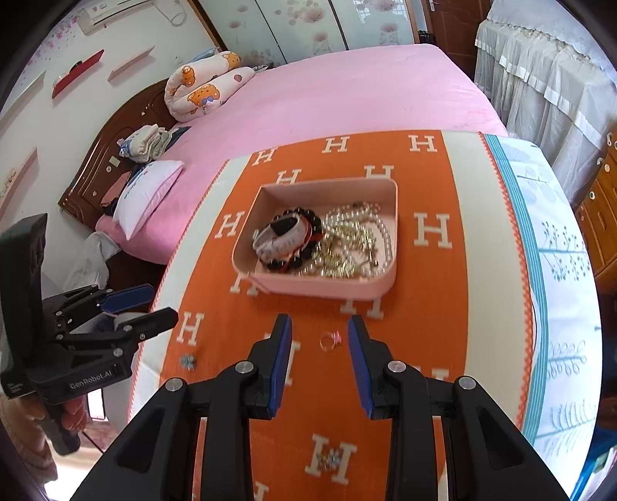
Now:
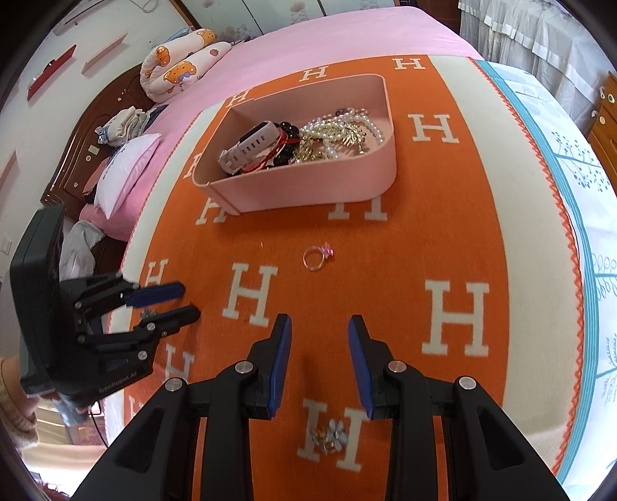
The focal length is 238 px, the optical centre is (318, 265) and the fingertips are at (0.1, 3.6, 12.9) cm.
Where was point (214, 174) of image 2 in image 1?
[249, 255]
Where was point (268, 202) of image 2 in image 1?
[295, 291]
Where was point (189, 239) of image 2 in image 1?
[224, 302]
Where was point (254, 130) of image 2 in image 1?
[285, 224]
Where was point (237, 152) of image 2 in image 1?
[272, 250]
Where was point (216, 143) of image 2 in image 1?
[250, 224]
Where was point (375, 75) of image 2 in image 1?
[388, 180]
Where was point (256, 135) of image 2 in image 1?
[288, 237]
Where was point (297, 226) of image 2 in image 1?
[316, 314]
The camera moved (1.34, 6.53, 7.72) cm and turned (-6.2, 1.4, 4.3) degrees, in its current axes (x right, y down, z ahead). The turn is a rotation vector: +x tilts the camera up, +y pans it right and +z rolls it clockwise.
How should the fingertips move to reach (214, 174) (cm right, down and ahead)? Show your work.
Match in image 1: (249, 255)
Lens distortion: too large to triangulate
Depth by eye ≈ 24.8 cm
Right of the camera ≈ -12.4 cm
Down from the camera ≈ -10.8 cm
Offset = (right, down, depth) - fingertips = (-12.4, -10.8, 24.8) - (0.1, 3.6, 12.9) = (-12.5, -14.4, 11.9) cm
If I closed now, would that point be between the fingertips? no
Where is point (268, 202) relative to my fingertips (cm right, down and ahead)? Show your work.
Match in image 1: (295, 291)
Lens distortion: small
Without the rotation = (295, 291) rotated by (6.2, -1.4, -4.3) degrees = (290, 267)
Parallax in y = 267 - 202 = 65 px
Pixels from centre = 267 - 265 = 2 px
Depth = (focal length × move down - pixels from centre × move ahead) / parallax = (238 × 6.53 - 2 × 7.72) / 65 = (1554.14 - 15.44) / 65 = 1538.7 / 65 = 23.7 cm
Right of the camera ≈ -5.2 cm
Down from the camera ≈ -6.6 cm
Offset = (right, down, depth) - fingertips = (-5.2, -6.6, 23.7) - (0.1, 3.6, 12.9) = (-5.3, -10.2, 10.8) cm
If I closed now, would that point be between the fingertips? no
